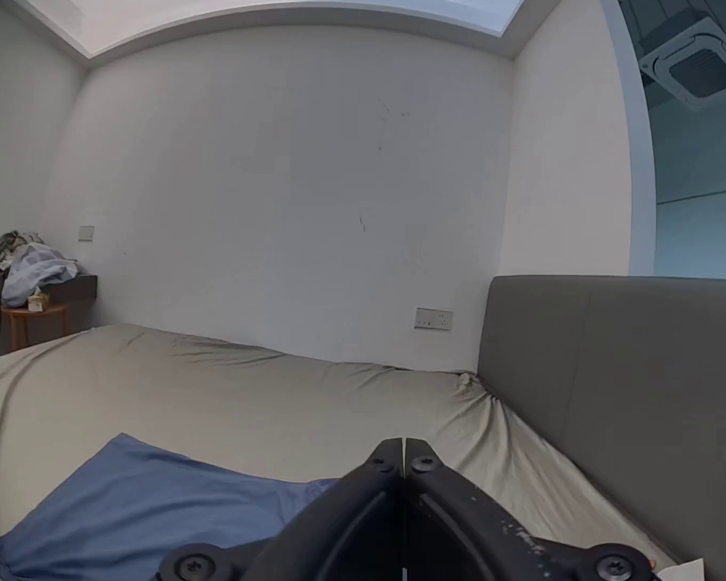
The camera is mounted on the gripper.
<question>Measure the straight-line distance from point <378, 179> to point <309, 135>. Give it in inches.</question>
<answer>Close to 16.8 inches.</answer>
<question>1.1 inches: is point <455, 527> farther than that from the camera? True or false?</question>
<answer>true</answer>
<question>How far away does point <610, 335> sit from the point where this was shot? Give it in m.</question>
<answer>It's about 0.515 meters away.</answer>
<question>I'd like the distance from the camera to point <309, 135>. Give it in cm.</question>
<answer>It's about 138.5 centimeters away.</answer>
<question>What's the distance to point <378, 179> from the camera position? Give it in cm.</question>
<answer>Somewhere near 138.6 centimeters.</answer>
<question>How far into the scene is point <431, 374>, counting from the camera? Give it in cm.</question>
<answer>About 133.9 centimeters from the camera.</answer>
